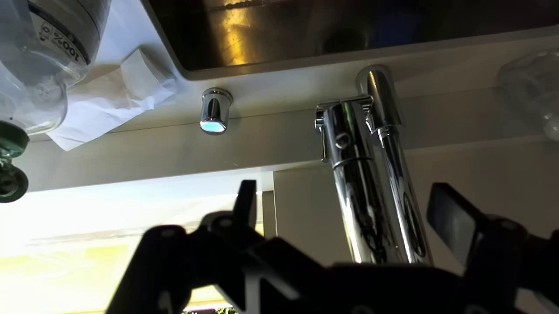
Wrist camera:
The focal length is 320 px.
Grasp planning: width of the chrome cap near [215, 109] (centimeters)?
4.0 centimeters
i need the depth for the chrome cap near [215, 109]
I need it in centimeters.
47.8 centimeters
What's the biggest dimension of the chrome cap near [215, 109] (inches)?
2.9 inches
